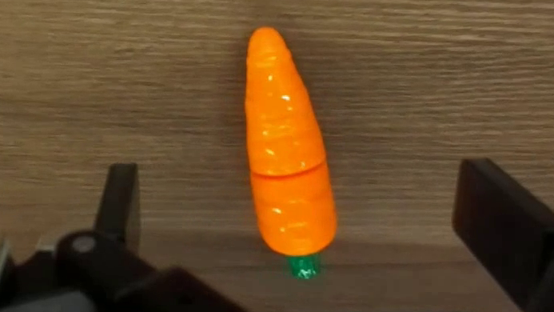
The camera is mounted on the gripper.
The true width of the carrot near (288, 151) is 3.2 cm.
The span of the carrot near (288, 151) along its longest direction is 9.9 cm.
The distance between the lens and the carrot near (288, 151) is 24.0 cm.
